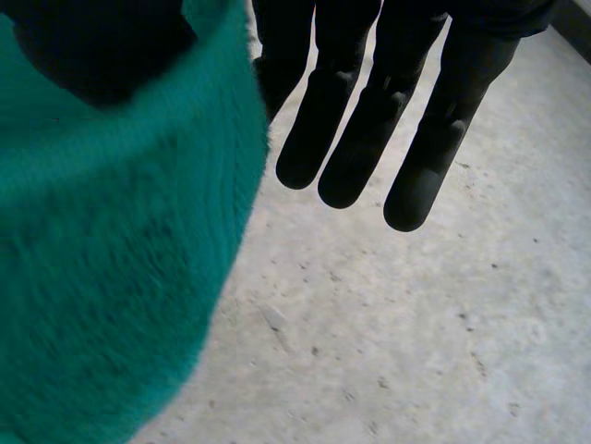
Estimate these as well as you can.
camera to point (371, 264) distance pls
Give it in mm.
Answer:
That's 591 millimeters.
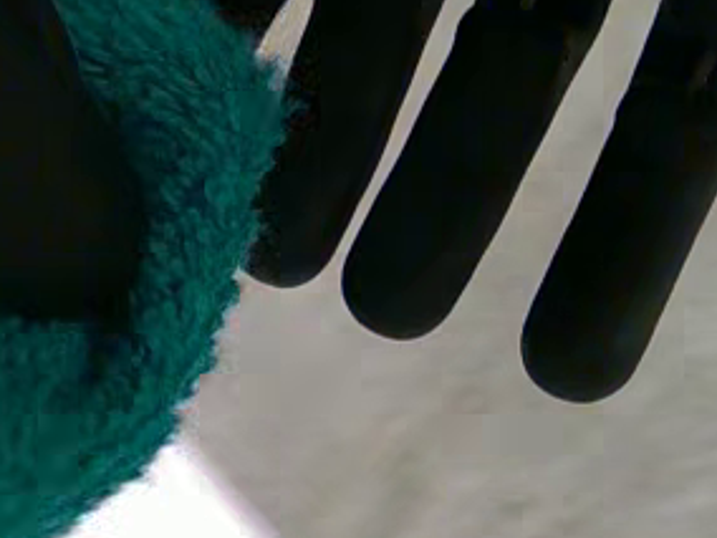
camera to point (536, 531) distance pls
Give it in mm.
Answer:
That's 658 millimeters.
